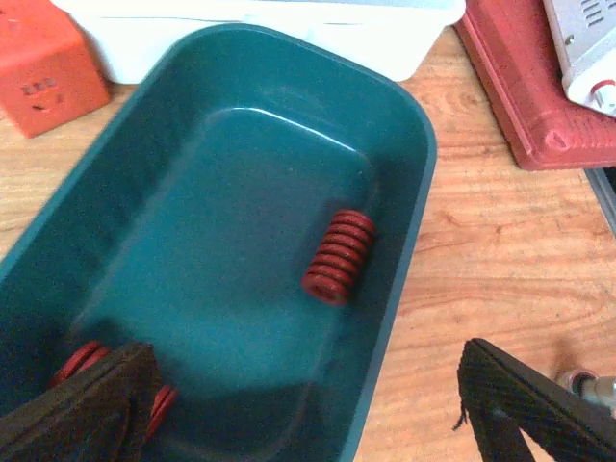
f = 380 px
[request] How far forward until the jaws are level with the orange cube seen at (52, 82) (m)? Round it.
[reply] Looks like 0.16m.
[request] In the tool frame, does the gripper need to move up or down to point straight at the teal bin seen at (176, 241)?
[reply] The gripper should go down.
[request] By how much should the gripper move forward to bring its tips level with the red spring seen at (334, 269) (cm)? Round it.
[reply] Approx. 11cm.
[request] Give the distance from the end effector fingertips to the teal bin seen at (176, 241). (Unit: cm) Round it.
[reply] I'd put it at 16cm.
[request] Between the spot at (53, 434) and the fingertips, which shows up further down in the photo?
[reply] The spot at (53, 434) is further down in the photo.
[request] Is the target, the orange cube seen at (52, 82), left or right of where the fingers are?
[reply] Going by the photo, left.
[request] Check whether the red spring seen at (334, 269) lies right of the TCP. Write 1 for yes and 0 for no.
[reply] 1
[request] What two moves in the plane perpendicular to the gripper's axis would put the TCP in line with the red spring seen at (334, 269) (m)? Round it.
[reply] Move the gripper 0.01m right and 0.04m down.
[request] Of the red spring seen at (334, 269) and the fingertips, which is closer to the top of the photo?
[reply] The red spring seen at (334, 269) is closer to the top edge than the fingertips.
